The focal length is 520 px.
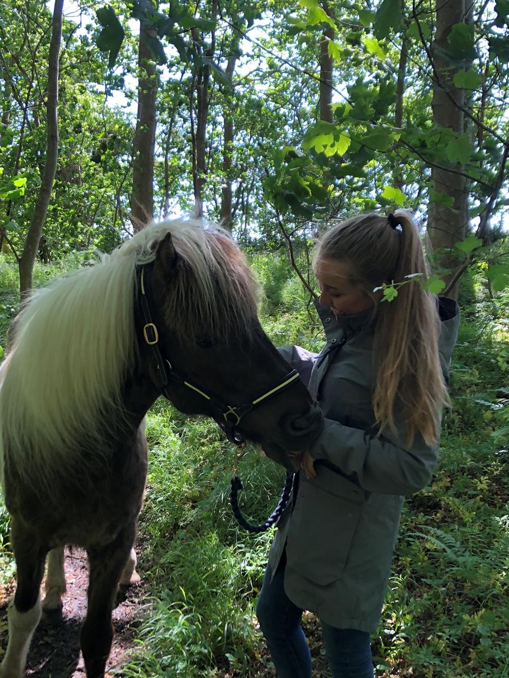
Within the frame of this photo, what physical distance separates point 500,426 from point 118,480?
3326mm

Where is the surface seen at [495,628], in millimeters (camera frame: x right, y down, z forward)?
(1183, 1433, 2544)

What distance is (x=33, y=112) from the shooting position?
357 inches

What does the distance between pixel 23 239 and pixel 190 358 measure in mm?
9556

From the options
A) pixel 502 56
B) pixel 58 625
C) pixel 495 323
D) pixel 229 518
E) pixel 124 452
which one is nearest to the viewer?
pixel 502 56

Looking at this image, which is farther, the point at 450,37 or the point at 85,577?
the point at 85,577

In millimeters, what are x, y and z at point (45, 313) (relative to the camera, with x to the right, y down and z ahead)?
(-779, -92, 1883)

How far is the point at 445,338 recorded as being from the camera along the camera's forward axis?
1.91 meters

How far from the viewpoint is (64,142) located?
10.5 meters

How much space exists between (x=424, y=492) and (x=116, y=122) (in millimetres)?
12244

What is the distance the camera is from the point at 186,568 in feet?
10.3

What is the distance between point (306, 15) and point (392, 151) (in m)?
0.63

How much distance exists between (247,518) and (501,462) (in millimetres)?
1927

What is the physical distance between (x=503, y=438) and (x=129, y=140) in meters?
7.54

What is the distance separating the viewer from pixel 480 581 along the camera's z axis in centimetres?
281

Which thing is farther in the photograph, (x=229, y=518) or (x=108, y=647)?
(x=229, y=518)

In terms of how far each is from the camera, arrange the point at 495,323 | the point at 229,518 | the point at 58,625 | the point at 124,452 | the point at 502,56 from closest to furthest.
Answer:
the point at 502,56, the point at 124,452, the point at 58,625, the point at 229,518, the point at 495,323

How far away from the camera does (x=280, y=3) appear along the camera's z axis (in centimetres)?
679

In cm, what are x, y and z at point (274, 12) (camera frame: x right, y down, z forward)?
(24, -427, 699)

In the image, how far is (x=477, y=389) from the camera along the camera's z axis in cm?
477

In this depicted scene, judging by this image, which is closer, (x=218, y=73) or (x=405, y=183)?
(x=218, y=73)

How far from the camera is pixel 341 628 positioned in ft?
5.63

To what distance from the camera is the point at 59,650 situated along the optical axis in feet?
9.16
